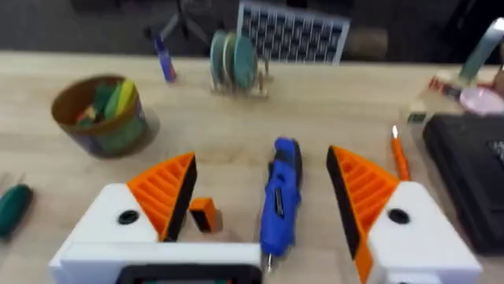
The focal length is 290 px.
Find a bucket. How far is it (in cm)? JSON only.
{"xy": [109, 138], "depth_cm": 47.9}
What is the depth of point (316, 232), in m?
0.43
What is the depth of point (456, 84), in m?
0.60
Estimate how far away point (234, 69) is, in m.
0.57
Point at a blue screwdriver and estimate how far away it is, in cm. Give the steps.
Position in the image: (282, 199)
Edges: (265, 203), (296, 207)
Apparent size = √((296 - 265)² + (207 - 203)²) = 31 px
Actual size ≈ 4.7 cm
Distance = focal length × actual size / apparent size = 290 × 4.7 / 31 = 44.0 cm
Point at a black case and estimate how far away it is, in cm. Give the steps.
Position in the image: (462, 138)
Edges: (463, 116), (463, 226)
Apparent size = 226 - 116 = 110 px
Actual size ≈ 18.4 cm
Distance = focal length × actual size / apparent size = 290 × 18.4 / 110 = 48.5 cm
